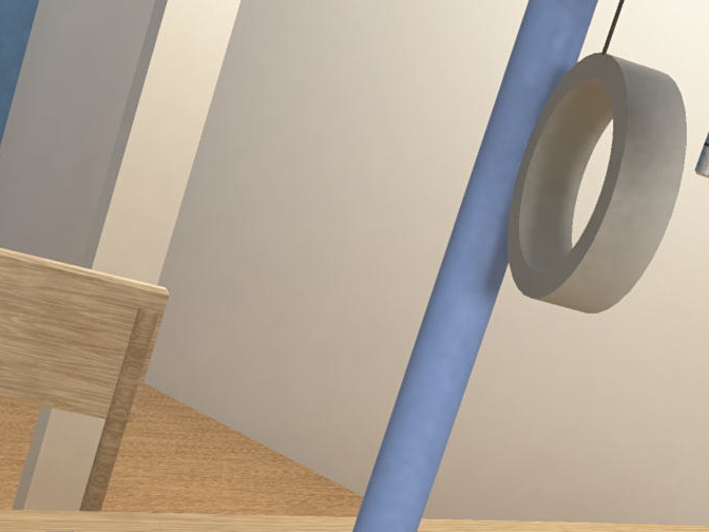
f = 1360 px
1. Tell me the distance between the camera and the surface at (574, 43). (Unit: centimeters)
about 55.7 cm
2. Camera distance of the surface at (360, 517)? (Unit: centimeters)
about 60.3 cm
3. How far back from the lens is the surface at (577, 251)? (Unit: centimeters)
about 48.7 cm
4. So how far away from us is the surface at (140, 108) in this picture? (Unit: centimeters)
about 236.6 cm
